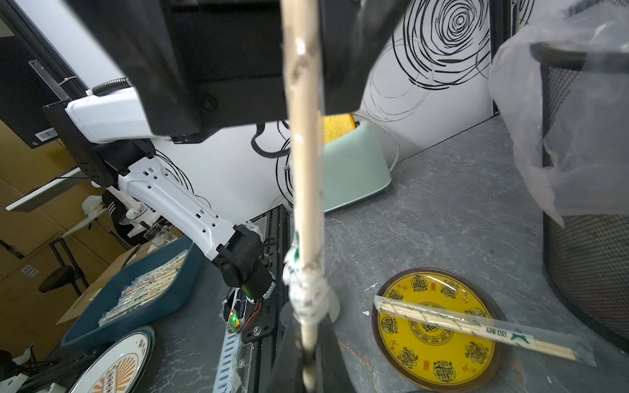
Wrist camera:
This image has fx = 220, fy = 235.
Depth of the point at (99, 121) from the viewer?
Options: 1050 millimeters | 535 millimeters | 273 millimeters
273 millimeters
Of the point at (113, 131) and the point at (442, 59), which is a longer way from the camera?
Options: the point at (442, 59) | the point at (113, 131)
the point at (442, 59)
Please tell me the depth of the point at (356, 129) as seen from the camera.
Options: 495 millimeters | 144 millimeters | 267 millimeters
495 millimeters
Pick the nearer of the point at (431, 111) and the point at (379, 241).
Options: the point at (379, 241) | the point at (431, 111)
the point at (379, 241)
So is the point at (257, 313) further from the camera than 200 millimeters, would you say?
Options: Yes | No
Yes
